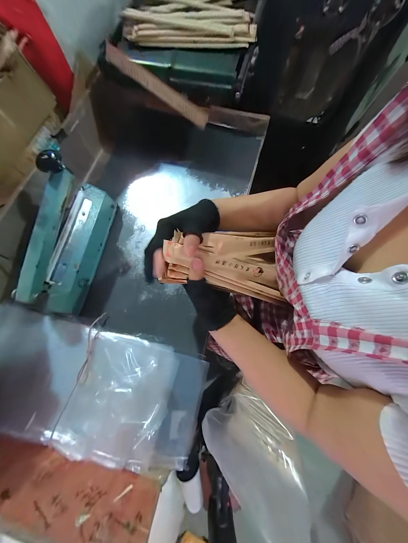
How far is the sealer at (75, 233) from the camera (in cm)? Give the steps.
Opposite edges: (54, 147), (25, 303)
Actual size ≈ 34.5 cm
Apparent size = √((54 - 25)² + (303 - 147)²) = 159 px
Focal length ≈ 180 px
Distance from the camera = focal length × actual size / apparent size = 180 × 34.5 / 159 = 39.1 cm
